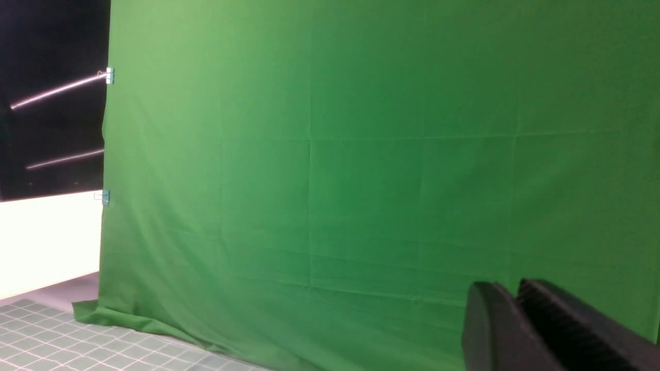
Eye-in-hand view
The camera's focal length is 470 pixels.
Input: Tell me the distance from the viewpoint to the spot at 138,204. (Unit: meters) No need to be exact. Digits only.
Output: 1.00
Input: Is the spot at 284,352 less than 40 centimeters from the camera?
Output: no
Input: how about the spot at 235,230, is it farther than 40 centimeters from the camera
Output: yes
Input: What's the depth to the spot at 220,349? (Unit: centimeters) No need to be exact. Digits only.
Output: 89
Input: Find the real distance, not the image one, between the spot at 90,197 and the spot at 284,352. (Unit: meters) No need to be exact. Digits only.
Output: 0.77
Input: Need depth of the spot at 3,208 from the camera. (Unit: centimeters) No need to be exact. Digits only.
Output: 113
